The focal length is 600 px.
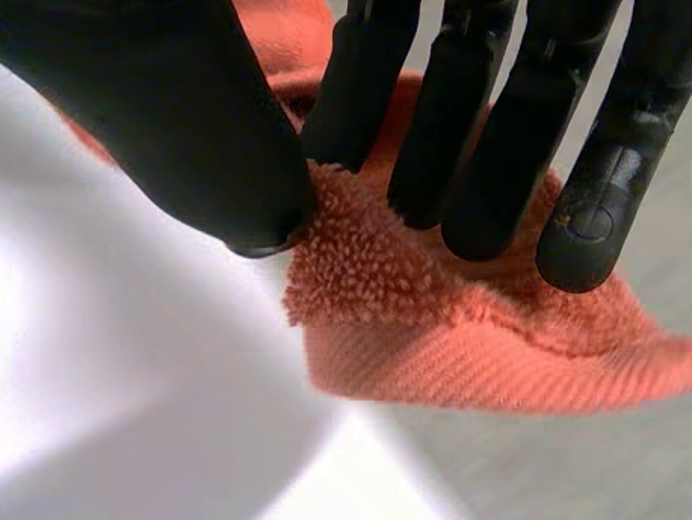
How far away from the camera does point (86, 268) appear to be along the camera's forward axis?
1.587 ft

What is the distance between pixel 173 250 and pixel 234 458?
0.239 meters

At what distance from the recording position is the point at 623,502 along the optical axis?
555 millimetres

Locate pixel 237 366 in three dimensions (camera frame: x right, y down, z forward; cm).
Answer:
(-10.0, 10.0, 56.4)

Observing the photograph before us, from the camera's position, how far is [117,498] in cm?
35.5

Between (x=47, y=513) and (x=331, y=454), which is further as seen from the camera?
(x=331, y=454)

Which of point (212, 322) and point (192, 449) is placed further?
point (212, 322)

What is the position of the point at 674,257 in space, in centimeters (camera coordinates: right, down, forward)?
(30.8, -0.2, 53.4)

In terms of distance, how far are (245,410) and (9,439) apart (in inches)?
8.57

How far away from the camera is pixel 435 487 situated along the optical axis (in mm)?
613

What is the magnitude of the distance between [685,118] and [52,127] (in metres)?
0.595

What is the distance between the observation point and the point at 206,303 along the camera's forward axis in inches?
23.55

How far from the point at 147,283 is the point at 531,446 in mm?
399

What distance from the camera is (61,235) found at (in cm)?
48.7

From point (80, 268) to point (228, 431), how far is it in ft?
0.565

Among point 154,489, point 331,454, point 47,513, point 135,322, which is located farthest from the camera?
point 331,454

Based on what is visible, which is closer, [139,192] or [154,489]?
[154,489]

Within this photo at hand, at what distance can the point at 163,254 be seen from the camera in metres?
0.597

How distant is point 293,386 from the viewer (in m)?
0.628

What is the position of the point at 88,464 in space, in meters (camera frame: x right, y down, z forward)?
(-0.150, 0.120, 0.356)

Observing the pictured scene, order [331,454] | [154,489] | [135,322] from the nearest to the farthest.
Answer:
[154,489]
[135,322]
[331,454]

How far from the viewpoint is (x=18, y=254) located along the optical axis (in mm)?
432

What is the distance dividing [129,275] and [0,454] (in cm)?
22.3
